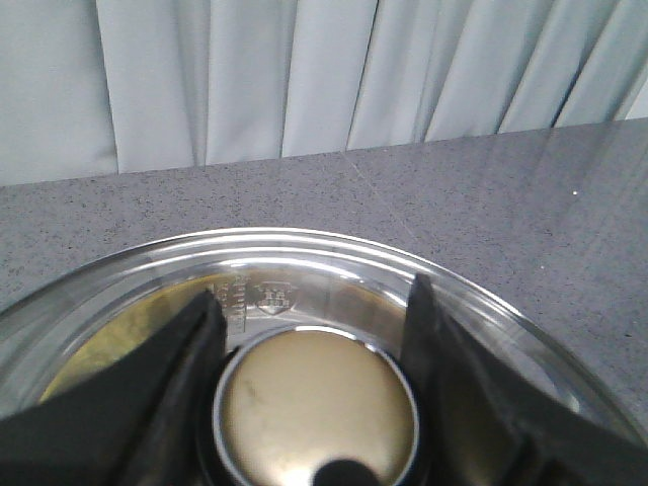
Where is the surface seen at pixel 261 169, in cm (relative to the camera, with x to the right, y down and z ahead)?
(-7.6, -6.1, 59.6)

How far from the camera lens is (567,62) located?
0.724m

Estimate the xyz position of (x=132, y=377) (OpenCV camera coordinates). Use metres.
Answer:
(-0.031, 0.025, 0.079)

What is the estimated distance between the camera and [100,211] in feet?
1.626

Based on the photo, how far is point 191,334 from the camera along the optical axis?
9.7 cm

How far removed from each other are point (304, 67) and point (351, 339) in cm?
49.6

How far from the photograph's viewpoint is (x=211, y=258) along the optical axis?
22.1cm

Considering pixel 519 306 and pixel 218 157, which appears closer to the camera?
pixel 519 306

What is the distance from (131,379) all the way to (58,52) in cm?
45.9

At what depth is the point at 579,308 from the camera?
1.569ft

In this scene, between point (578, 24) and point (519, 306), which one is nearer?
point (519, 306)

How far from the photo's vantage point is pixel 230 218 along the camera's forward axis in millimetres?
515

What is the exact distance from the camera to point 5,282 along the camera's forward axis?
0.411 m

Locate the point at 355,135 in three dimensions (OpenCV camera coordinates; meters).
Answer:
(0.041, -0.113, 0.656)

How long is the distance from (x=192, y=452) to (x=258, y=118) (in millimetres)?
523

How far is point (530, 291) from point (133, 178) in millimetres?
430

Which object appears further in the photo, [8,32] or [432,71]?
[432,71]

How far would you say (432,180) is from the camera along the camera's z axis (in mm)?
631

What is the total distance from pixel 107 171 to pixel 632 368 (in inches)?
21.32

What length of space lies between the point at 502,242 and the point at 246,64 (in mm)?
339

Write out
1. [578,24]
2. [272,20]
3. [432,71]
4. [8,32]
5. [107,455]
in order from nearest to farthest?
1. [107,455]
2. [8,32]
3. [272,20]
4. [432,71]
5. [578,24]

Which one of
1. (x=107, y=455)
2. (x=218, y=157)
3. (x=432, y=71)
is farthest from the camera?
(x=432, y=71)

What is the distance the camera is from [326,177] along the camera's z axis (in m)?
0.602
